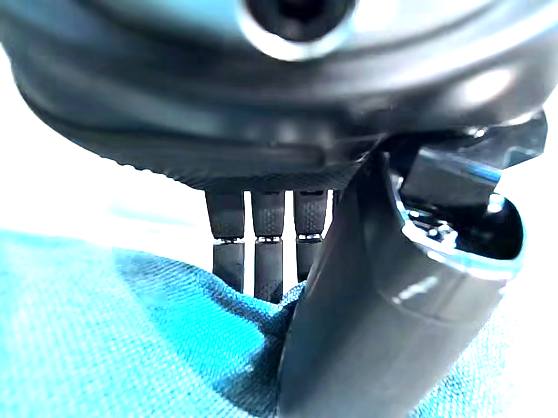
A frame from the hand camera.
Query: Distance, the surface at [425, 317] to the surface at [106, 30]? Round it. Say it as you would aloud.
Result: three inches
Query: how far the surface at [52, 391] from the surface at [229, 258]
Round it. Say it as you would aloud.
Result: three inches
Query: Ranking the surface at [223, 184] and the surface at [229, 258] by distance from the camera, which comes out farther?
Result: the surface at [229, 258]
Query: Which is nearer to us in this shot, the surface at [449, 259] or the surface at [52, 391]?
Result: the surface at [449, 259]
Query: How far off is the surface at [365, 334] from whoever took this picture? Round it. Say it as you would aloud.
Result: three inches
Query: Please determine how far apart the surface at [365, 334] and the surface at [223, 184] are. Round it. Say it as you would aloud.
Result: two inches
